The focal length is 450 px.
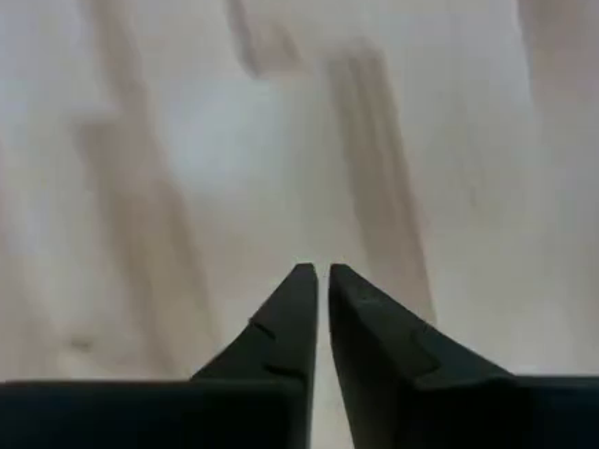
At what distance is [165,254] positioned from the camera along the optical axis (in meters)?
0.148

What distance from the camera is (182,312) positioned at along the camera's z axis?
0.151 meters

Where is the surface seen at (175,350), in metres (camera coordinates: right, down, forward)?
(-0.043, 0.044, 0.153)

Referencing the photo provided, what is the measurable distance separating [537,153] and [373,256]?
0.208ft

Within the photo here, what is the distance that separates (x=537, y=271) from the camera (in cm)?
15.3

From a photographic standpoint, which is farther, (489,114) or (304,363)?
(489,114)

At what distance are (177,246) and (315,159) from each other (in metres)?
0.054

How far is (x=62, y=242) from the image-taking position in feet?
0.478

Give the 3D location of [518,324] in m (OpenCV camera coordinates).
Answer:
(0.076, 0.035, 0.156)

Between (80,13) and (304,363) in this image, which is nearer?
(304,363)

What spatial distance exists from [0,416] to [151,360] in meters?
0.129

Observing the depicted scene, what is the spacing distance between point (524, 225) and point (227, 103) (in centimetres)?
10.6

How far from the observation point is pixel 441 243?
150 mm

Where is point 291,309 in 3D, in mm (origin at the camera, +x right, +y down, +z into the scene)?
(-1, 15, 79)

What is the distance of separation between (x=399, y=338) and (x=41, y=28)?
14.0cm

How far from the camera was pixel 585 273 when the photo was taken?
0.153 metres

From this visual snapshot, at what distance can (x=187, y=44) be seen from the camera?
0.137m

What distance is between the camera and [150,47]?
0.137 meters

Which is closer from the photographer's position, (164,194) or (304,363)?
(304,363)

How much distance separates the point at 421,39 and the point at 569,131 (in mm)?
57

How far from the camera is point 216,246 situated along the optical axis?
148mm
